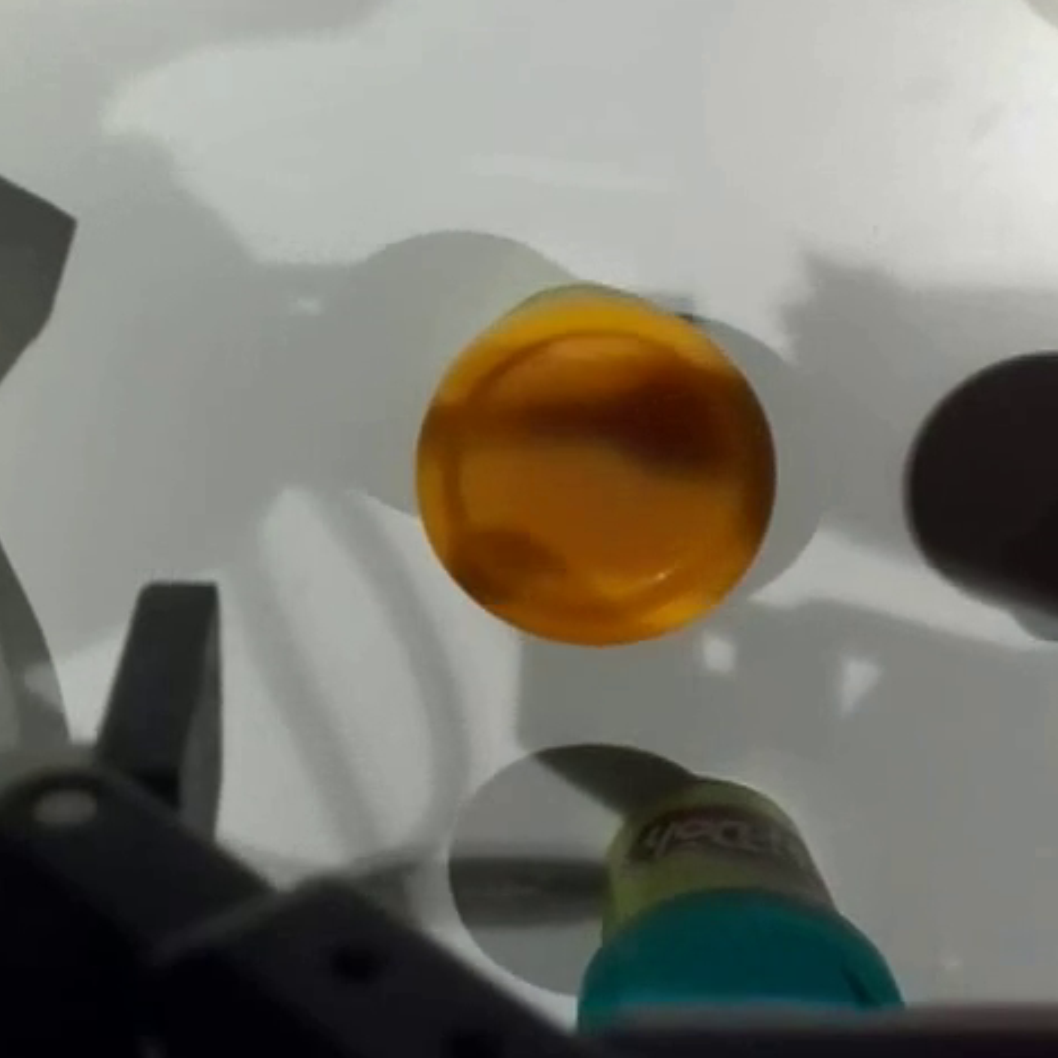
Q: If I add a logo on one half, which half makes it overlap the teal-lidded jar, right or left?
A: right
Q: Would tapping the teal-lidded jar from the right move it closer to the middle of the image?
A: yes
